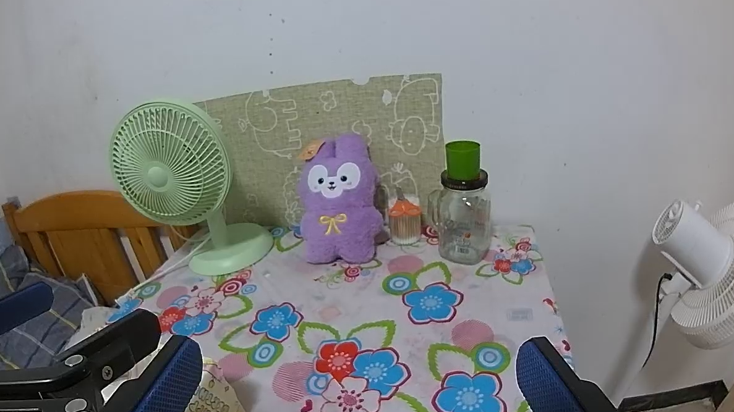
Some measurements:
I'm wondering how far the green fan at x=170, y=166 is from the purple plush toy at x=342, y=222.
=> 0.29 m
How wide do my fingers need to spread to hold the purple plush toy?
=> 0.12 m
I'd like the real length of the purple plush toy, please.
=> 0.22 m
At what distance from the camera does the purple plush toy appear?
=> 0.62 m
